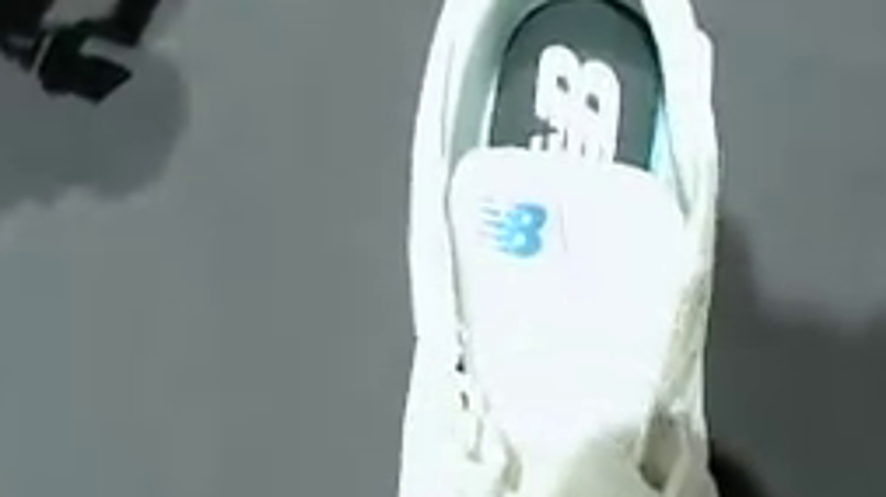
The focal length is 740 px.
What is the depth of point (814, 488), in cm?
25.4
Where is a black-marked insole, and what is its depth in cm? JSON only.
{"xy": [579, 71], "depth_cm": 24.3}
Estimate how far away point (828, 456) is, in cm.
25.5
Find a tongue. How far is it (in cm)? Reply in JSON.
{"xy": [565, 243], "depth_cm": 19.3}
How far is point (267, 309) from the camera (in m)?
0.30
